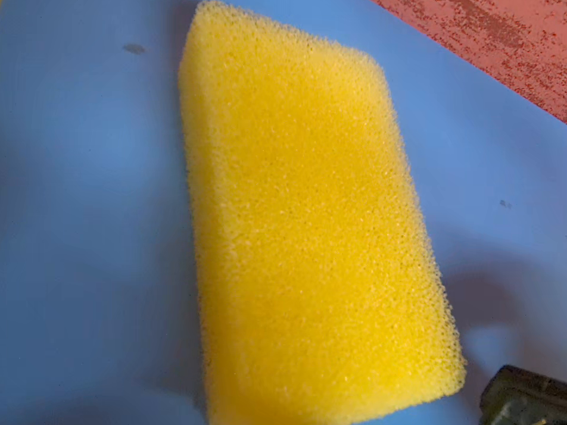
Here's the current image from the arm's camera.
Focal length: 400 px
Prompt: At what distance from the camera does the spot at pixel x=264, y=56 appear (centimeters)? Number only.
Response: 13.7

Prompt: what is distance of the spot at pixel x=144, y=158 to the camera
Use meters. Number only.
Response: 0.123

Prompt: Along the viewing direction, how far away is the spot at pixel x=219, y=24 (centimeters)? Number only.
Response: 13.5

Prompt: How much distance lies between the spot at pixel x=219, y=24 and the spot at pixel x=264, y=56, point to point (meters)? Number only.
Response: 0.016

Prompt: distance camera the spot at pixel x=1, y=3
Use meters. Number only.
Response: 0.122

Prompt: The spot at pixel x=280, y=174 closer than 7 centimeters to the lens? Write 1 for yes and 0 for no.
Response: 0

